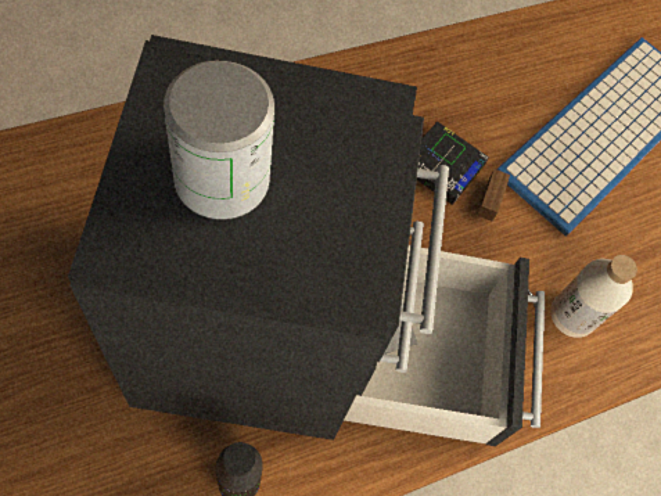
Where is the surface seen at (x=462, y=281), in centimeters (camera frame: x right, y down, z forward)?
(16.1, 4.2, 100.4)

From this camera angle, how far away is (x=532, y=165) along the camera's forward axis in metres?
1.112

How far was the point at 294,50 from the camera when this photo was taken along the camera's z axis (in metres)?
2.318

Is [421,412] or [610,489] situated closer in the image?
[421,412]

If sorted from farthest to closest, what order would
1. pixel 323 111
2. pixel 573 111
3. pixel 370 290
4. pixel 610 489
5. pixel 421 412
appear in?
pixel 610 489 > pixel 573 111 > pixel 421 412 > pixel 323 111 > pixel 370 290

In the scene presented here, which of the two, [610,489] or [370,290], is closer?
[370,290]

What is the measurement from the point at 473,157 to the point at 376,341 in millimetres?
542

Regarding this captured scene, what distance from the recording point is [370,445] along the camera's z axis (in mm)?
953

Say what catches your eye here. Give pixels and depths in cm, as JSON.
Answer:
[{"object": "box", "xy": [453, 155], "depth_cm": 110.0}, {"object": "bottle", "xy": [239, 473], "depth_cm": 78.9}, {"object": "block", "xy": [494, 194], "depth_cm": 107.5}]

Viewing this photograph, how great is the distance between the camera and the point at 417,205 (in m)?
1.088

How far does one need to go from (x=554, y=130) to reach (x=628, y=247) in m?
0.191

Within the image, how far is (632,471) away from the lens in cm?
191.8

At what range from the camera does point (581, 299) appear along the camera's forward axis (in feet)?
3.133

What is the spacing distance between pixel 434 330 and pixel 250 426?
0.246 metres

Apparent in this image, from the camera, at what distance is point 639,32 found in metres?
1.254

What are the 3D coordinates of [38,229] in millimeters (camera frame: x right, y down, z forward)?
(-355, -23, 1022)

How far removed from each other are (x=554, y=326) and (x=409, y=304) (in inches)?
11.78

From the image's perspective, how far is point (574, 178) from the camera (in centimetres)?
111.4
